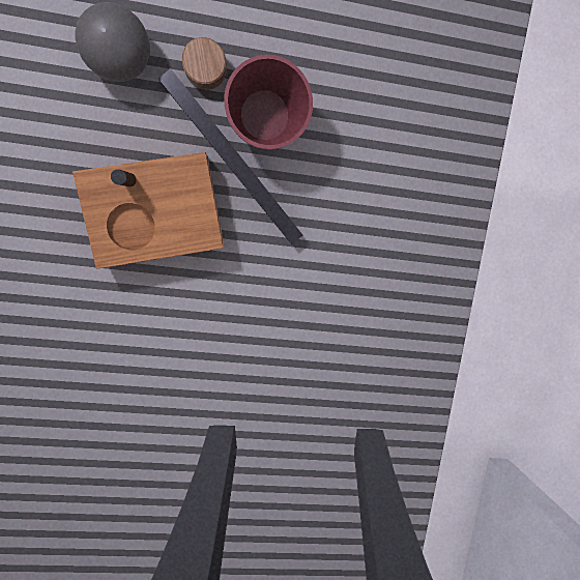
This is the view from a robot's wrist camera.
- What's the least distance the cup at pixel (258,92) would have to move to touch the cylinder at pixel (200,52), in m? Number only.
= 0.017
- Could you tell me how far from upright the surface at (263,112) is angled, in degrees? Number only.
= 90
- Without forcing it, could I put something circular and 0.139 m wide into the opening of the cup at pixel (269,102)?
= no
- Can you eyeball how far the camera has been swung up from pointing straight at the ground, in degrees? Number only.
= 13
